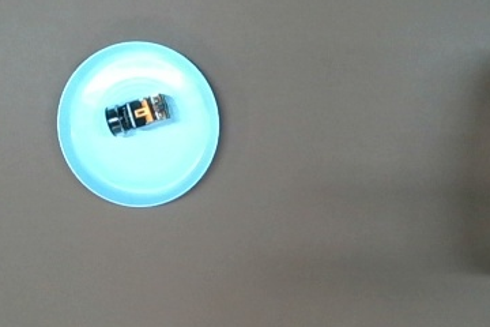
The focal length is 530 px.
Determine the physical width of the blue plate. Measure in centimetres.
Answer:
18.4 centimeters.
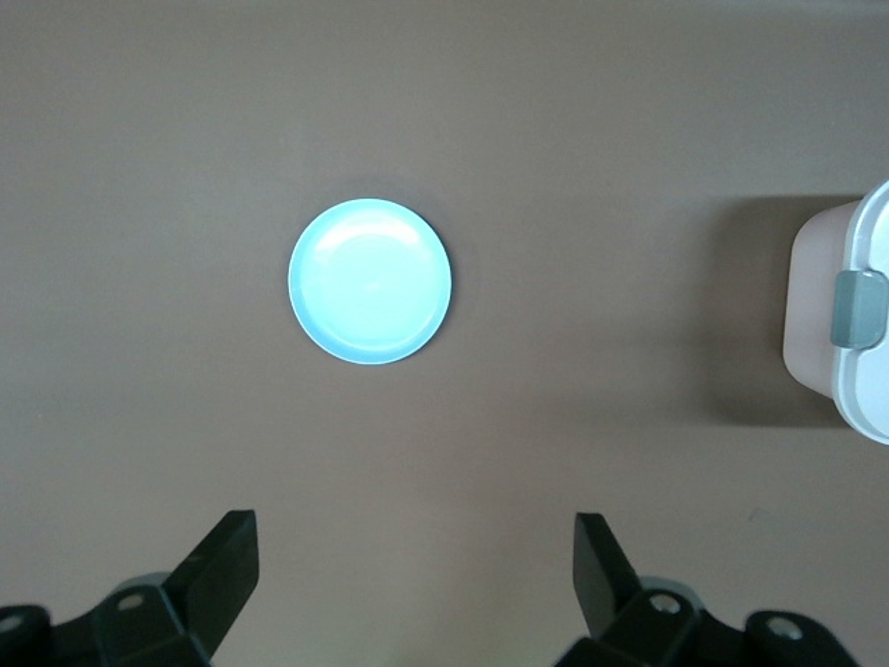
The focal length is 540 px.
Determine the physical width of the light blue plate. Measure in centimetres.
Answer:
18.4 centimeters.
